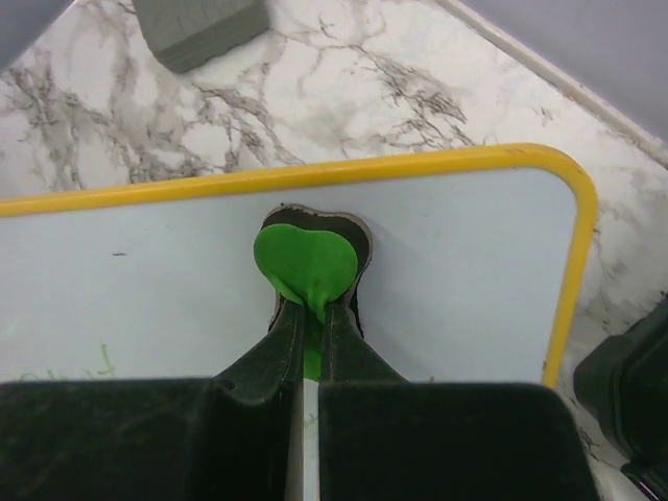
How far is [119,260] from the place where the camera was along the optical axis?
0.541ft

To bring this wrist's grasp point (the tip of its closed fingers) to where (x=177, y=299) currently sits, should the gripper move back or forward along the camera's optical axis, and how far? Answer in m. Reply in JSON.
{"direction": "forward", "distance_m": 0.025}

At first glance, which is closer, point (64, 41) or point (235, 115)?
point (235, 115)

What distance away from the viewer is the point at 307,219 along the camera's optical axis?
131 millimetres

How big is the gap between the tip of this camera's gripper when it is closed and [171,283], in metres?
0.066

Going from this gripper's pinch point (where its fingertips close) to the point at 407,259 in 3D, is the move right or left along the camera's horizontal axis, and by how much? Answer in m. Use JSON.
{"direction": "right", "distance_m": 0.032}

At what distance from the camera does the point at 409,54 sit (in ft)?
1.256

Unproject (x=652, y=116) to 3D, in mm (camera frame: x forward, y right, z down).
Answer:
(321, 251, -108)

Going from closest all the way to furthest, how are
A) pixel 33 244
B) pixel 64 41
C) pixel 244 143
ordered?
pixel 33 244, pixel 244 143, pixel 64 41

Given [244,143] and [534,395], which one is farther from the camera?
[244,143]

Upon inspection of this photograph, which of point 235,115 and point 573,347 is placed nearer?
point 573,347

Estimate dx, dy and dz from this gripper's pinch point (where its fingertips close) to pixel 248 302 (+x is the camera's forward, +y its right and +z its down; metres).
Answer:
(0.022, -0.031, 0.001)

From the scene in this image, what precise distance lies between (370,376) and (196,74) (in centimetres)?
43.0

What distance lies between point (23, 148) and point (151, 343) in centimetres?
39.6

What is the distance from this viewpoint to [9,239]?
0.540 feet

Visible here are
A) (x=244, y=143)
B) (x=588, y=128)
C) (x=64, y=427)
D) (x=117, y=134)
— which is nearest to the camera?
(x=64, y=427)

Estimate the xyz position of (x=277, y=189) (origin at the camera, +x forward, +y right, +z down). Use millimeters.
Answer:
(140, -20, -22)

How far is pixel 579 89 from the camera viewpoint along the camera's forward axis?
348 millimetres

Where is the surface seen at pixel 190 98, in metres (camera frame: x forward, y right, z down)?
(0.419, -0.151, -0.159)

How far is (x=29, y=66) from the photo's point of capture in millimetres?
470

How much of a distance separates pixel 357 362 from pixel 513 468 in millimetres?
59

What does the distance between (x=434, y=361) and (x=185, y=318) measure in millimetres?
112

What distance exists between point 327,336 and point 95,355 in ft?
0.523

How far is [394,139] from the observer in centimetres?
37.0

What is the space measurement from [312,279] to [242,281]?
0.045 metres

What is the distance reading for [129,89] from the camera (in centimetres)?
43.6

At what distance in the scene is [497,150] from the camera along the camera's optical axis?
12.5 centimetres
